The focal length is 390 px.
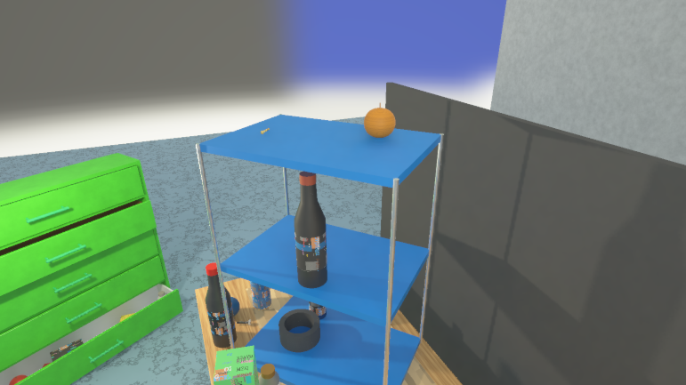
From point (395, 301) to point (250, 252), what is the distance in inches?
13.97

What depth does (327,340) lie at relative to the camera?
1010 millimetres

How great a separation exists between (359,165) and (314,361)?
1.839 ft

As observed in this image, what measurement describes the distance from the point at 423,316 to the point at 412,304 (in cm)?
36.6

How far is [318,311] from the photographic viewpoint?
106.5 cm

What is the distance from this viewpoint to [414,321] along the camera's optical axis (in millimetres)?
1345

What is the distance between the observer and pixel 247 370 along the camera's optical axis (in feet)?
2.330

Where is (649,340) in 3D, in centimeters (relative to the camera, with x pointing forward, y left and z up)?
(62.6, -49.5, -23.9)

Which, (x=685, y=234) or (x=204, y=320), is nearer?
(x=685, y=234)

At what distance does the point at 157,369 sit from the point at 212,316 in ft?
3.207

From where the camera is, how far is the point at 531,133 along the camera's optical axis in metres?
0.771

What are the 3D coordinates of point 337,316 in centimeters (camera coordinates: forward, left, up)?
(109.1, 1.6, -34.4)

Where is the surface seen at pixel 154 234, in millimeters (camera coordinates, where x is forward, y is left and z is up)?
(1903, 905, -202)

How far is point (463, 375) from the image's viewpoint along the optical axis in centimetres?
112.9

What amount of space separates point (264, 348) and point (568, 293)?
0.701 meters

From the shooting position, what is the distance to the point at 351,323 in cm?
106.5

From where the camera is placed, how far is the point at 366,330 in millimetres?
1040

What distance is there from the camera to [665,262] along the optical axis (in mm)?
587

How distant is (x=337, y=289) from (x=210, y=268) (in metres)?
0.342
